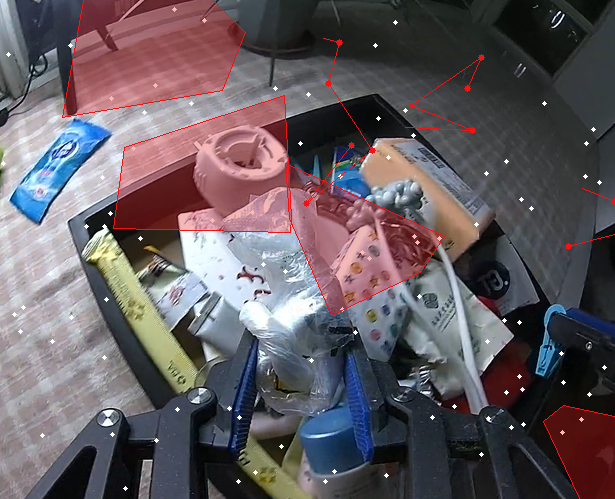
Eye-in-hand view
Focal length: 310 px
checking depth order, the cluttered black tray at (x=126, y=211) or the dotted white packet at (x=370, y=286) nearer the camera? the dotted white packet
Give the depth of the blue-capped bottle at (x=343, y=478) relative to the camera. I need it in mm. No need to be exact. 138 mm
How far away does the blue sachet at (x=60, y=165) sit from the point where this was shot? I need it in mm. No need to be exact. 226 mm
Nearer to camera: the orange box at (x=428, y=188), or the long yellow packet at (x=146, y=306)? the long yellow packet
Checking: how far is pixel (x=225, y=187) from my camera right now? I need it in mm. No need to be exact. 176 mm
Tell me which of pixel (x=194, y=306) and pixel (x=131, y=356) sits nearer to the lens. pixel (x=131, y=356)
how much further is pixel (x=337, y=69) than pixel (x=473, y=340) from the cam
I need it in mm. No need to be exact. 200 mm
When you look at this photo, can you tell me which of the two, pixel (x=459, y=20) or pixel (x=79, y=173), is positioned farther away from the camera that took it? pixel (x=459, y=20)
